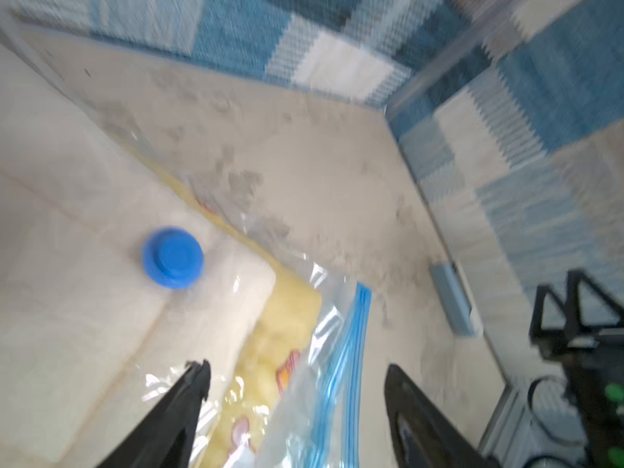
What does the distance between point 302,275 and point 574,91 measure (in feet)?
2.05

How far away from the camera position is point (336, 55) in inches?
21.57

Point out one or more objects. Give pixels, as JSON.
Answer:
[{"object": "round blue valve cap", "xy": [172, 257]}]

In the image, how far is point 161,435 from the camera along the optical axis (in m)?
0.07

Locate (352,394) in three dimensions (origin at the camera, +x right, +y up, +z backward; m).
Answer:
(0.053, -0.202, -0.358)

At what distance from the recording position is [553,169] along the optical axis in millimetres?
565

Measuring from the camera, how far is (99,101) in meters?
0.28

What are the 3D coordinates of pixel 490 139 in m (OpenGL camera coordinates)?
(0.422, 0.212, -0.637)

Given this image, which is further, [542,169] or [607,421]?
[542,169]

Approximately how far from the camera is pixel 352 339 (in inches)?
15.18

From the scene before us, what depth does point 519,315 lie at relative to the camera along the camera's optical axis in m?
0.65

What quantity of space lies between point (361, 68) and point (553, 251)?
56.4cm

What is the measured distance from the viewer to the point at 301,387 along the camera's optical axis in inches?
12.45

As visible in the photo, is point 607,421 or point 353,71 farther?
point 353,71

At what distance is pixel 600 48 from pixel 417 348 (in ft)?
1.97

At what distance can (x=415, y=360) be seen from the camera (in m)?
0.45

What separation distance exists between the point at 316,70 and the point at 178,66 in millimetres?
306
